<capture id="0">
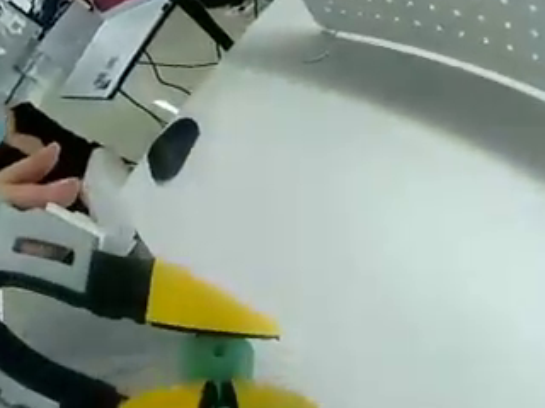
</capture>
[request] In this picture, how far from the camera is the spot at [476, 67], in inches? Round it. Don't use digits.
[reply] Twelve inches.
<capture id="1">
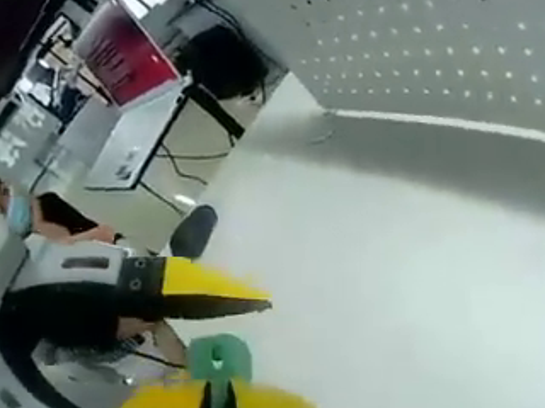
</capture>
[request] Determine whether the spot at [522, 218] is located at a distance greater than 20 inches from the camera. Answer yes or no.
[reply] No.
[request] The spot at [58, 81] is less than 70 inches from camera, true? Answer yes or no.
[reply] No.
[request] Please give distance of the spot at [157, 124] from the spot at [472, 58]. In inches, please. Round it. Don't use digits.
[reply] Twenty-two inches.
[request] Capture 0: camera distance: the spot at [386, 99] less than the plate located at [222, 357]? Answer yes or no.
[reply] No.
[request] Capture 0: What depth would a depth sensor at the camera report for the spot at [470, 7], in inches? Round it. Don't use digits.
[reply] Ten inches.
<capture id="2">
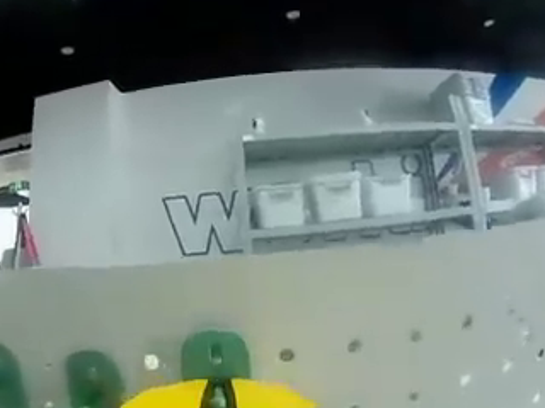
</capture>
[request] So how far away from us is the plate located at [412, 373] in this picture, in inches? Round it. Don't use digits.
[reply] Five inches.
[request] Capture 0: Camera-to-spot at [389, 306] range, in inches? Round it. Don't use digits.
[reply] Eleven inches.
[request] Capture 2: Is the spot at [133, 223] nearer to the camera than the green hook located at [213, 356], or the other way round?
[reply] The green hook located at [213, 356].
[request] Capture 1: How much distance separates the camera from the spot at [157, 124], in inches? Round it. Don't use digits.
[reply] Twenty-six inches.
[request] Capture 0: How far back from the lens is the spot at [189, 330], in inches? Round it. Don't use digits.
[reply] Four inches.
